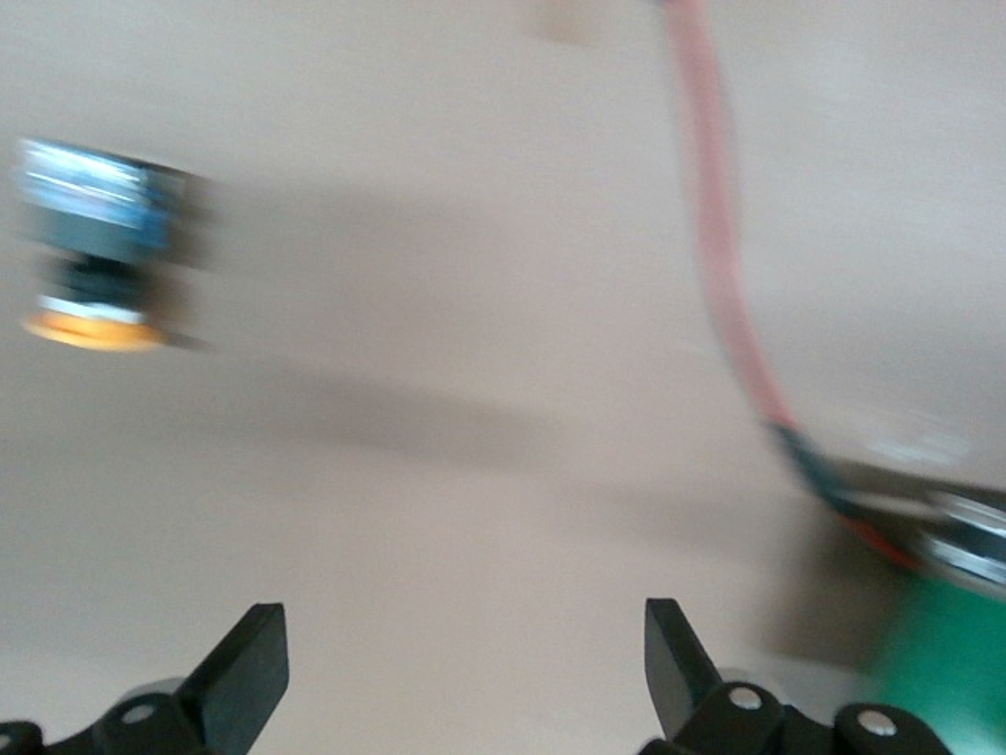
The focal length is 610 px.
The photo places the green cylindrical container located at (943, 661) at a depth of 24.0 cm.
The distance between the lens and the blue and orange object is 23.7 cm.
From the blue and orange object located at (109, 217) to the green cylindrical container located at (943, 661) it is 37.3 cm.
